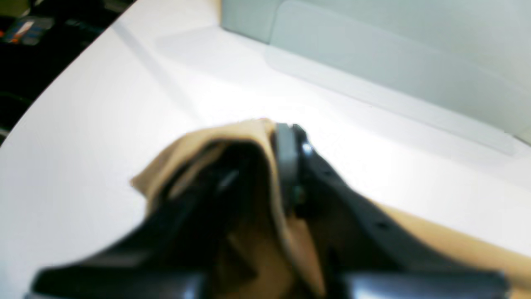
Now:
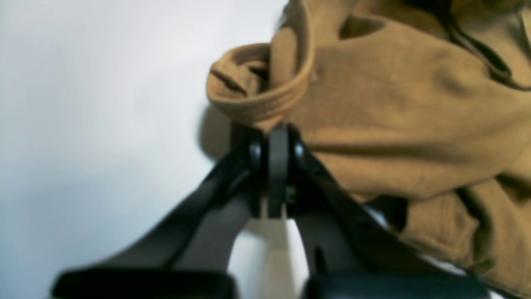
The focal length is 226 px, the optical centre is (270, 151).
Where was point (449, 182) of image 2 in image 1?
out of view
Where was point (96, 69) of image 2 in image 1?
out of view
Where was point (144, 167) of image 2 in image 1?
out of view
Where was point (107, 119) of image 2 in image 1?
out of view
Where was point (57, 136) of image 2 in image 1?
out of view
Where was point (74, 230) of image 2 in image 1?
out of view
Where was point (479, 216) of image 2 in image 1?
out of view
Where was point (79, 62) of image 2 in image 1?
out of view
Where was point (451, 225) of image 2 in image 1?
out of view
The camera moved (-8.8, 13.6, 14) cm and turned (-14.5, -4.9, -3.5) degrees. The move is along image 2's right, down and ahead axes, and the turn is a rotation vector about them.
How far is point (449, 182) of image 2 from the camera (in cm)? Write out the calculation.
Match in image 1: out of view, so can't triangulate
Depth by eye ≈ 10.7 cm
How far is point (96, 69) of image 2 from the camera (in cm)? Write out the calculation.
Match in image 1: out of view, so can't triangulate
Depth by eye ≈ 12.0 cm
